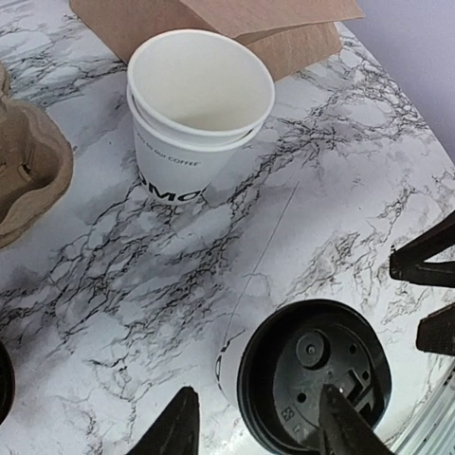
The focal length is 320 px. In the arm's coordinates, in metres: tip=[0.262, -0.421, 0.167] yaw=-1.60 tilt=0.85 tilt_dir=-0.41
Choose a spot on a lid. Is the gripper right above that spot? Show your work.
Lid: at (314, 343)
Spot straight below the gripper: (181, 367)
Offset right in the image ≈ 0.044 m
Offset up in the image ≈ 0.018 m
Image right, in the arm's axes = (cos(yaw), sin(yaw)) = (cos(-1.60), sin(-1.60)) = (-0.029, -1.000)
Image up, in the arm's axes = (-sin(yaw), cos(yaw)) = (1.000, -0.029)
Move = offset right × image right + offset up × image up = 0.044 × (-0.029, -1.000) + 0.018 × (1.000, -0.029) = (0.017, -0.045) m
New position = tip + move = (0.262, -0.421) + (0.017, -0.045) = (0.279, -0.466) m
Length of the move = √(0.017² + (-0.045)²) = 0.048 m
Lined up (within 0.02 m)? 0.048 ≥ 0.02, so no
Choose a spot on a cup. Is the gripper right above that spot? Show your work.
Cup: at (203, 90)
Spot straight below the gripper: (181, 367)
Offset right in the image ≈ -0.012 m, after correcting for the viewing angle (in raw pixels, the point is right of the landing spot)
Offset up in the image ≈ 0.183 m
Image right, in the arm's axes = (cos(yaw), sin(yaw)) = (cos(-1.60), sin(-1.60)) = (-0.029, -1.000)
Image up, in the arm's axes = (-sin(yaw), cos(yaw)) = (1.000, -0.029)
Move = offset right × image right + offset up × image up = -0.012 × (-0.029, -1.000) + 0.183 × (1.000, -0.029) = (0.183, 0.007) m
New position = tip + move = (0.262, -0.421) + (0.183, 0.007) = (0.445, -0.414) m
Length of the move = √(0.183² + 0.007²) = 0.183 m
Lined up (within 0.02 m)? 0.183 ≥ 0.02, so no
